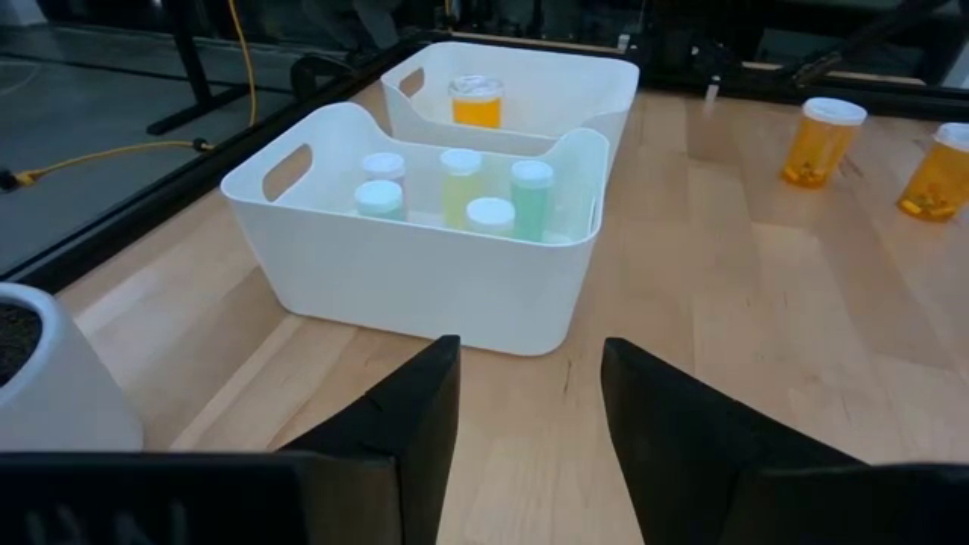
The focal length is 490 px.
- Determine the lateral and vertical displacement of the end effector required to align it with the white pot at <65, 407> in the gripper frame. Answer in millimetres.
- You'd move 160 millimetres to the left and 47 millimetres down.
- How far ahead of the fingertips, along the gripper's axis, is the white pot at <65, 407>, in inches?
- 1.9 inches more.
